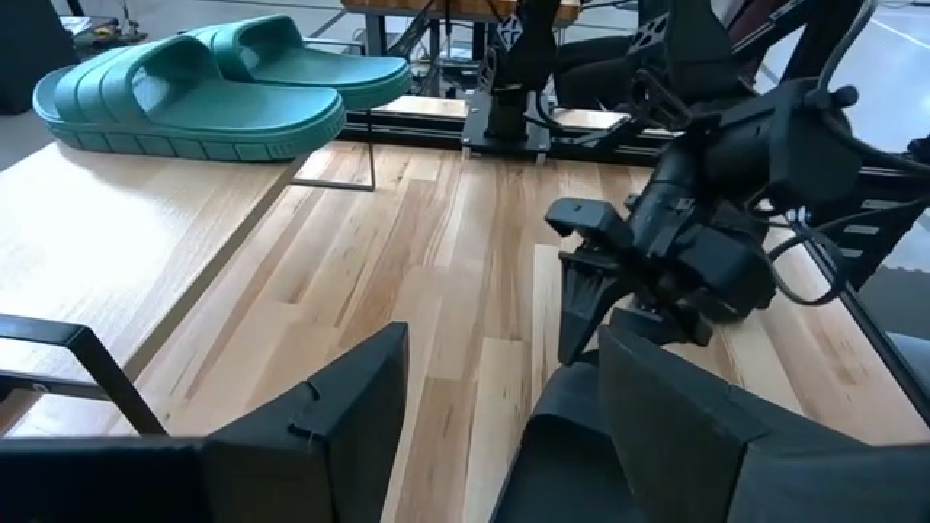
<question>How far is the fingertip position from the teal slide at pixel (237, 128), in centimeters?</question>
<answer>32.0cm</answer>
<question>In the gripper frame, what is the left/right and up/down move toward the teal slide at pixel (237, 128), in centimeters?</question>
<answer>left 18.1cm, up 3.3cm</answer>
